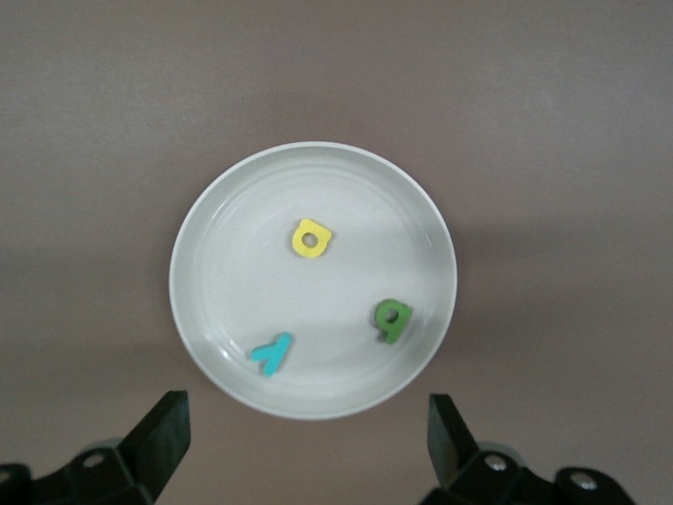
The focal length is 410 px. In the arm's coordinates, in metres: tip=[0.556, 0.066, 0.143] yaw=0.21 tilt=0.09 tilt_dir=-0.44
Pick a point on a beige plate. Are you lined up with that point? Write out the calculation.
Beige plate: at (201, 305)
Spot straight below the gripper: (309, 301)
Gap right in the image ≈ -0.077 m
Gap up in the image ≈ 0.003 m
Image right, in the arm's axes = (cos(yaw), sin(yaw)) = (cos(0.21), sin(0.21)) = (0.978, 0.208)
Image up, in the arm's axes = (-sin(yaw), cos(yaw)) = (-0.208, 0.978)
Move = gap right · image right + gap up · image up = -0.077 · (0.978, 0.208) + 0.003 · (-0.208, 0.978) = (-0.076, -0.013) m
Goal = tip + move = (0.556, 0.066) + (-0.076, -0.013) = (0.480, 0.053) m
Distance to move = √((-0.076)² + (-0.013)²) = 0.077 m
Lined up (within 0.02 m)? 0.077 ≥ 0.02, so no
